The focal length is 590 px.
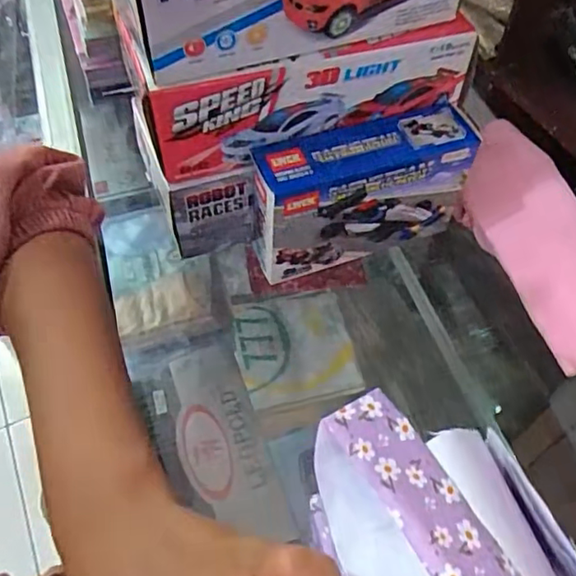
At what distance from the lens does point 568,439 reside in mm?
877

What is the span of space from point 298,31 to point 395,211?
0.141 meters

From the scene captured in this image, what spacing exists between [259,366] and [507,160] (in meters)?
0.455

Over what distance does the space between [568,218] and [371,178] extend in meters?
0.161

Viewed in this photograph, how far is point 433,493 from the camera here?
22.3 centimetres

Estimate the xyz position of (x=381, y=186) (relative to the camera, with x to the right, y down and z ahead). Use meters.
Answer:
(0.060, -0.065, 0.369)

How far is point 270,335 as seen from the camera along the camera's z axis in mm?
821

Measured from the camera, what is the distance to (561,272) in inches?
15.64

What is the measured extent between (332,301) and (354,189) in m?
0.505

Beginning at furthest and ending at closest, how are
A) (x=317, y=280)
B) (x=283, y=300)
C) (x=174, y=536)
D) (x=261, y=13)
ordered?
(x=283, y=300), (x=317, y=280), (x=261, y=13), (x=174, y=536)

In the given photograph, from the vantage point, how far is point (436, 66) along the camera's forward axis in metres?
0.362

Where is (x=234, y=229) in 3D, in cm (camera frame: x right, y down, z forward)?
(-3.7, -4.2, 41.4)

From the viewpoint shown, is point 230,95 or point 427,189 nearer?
point 230,95

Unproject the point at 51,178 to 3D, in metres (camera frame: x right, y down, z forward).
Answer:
(-0.139, -0.065, 0.352)

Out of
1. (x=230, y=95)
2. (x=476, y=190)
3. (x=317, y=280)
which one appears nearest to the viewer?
(x=230, y=95)

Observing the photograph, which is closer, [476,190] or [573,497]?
[476,190]

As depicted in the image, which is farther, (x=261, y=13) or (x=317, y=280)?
(x=317, y=280)

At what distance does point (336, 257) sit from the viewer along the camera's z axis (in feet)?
1.376

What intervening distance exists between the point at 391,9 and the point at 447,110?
0.288ft

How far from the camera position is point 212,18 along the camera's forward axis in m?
0.285

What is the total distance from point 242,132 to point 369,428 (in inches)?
7.80

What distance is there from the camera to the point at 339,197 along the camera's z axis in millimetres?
362

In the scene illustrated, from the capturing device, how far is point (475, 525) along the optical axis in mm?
224
